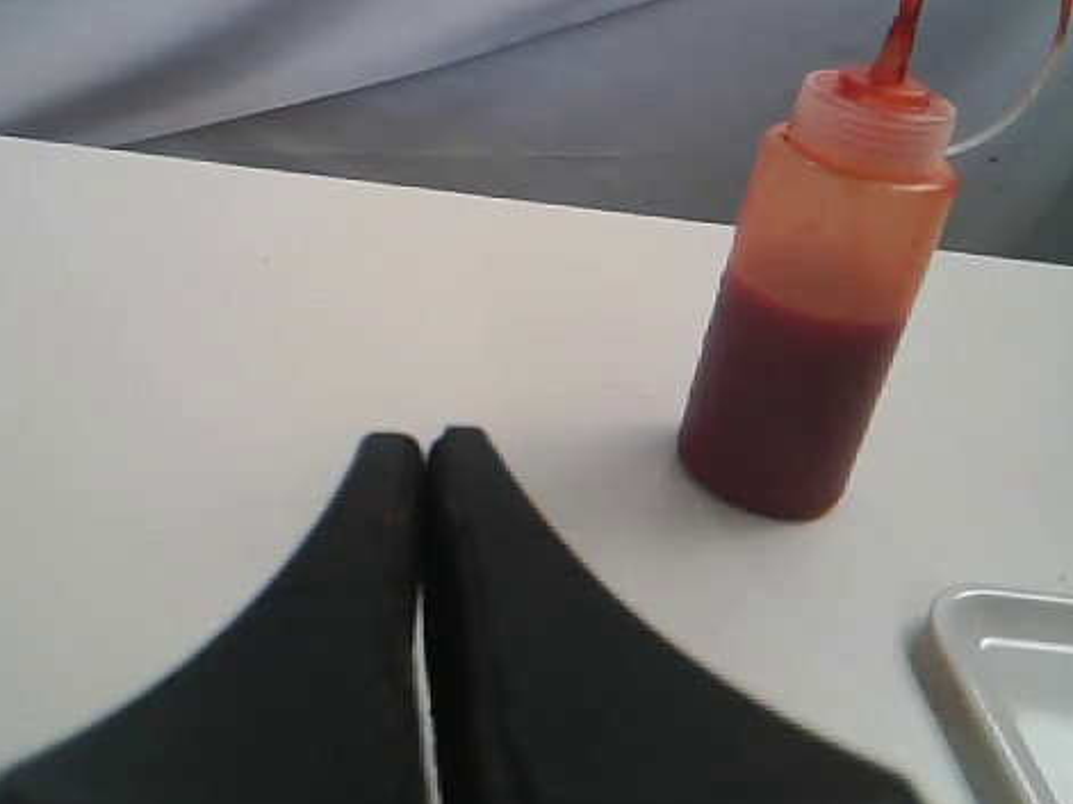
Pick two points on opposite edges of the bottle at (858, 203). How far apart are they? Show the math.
Actual span ≈ 6.9 cm
Endpoints: (759, 155), (937, 242)
Span in the image = √((937 − 759)² + (242 − 155)²) = 198 px
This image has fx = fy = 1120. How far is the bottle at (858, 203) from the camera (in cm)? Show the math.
Depth = focal length × actual span ÷ span in the image = 1120 × 6.9 ÷ 198 = 39.0 cm
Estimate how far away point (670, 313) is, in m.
0.60
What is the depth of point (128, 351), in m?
0.50
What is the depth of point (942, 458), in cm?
50.9
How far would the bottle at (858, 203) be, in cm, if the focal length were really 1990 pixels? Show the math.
Depth = focal length × actual span ÷ span in the image = 1990 × 6.9 ÷ 198 = 69.3 cm
